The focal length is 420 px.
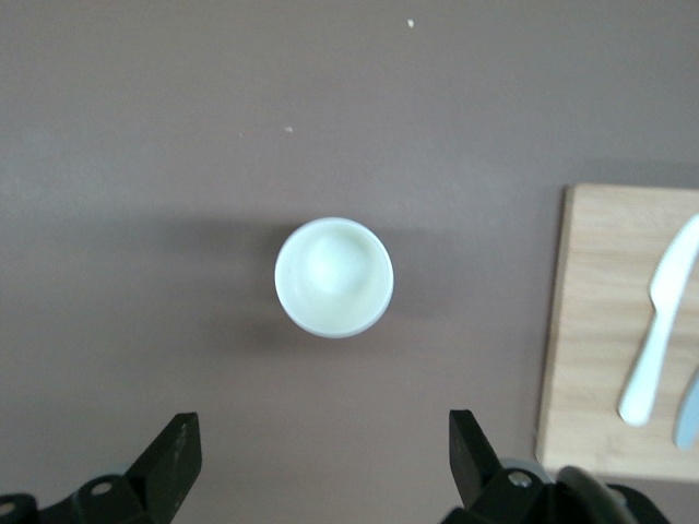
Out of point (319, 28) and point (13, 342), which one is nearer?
point (319, 28)

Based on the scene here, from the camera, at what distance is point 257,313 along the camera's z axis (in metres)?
0.357

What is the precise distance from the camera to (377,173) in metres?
0.342

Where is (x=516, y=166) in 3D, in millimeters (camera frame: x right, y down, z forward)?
(132, -78, 338)

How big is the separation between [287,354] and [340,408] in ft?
0.215

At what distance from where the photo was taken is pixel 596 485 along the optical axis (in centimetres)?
10.1

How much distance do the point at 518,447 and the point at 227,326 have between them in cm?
27.0

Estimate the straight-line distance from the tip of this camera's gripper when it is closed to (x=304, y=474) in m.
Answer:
0.244

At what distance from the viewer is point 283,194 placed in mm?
346

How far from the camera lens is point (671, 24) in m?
0.324

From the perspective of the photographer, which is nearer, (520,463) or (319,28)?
(319,28)

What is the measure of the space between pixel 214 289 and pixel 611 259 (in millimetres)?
322

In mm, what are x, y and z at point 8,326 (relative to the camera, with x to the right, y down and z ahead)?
(-299, 55, 364)

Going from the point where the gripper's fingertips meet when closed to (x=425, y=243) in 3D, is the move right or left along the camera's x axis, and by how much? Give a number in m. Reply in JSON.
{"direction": "right", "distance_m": 0.071}

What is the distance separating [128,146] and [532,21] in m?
0.338

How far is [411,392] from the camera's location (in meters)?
0.360

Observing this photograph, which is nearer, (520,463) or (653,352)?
(653,352)

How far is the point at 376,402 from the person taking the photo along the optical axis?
36.2 centimetres

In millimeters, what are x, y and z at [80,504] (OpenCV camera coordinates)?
(-63, 56, 97)

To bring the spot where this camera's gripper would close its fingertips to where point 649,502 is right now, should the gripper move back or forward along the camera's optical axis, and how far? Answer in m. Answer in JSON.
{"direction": "back", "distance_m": 0.070}

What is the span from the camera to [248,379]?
14.29 inches

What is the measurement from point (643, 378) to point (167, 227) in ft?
1.339

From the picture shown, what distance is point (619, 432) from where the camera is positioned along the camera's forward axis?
34.6 cm

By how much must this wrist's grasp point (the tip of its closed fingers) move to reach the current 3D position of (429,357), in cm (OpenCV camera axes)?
(7.6, 1.9, 19.3)

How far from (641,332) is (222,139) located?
0.373m
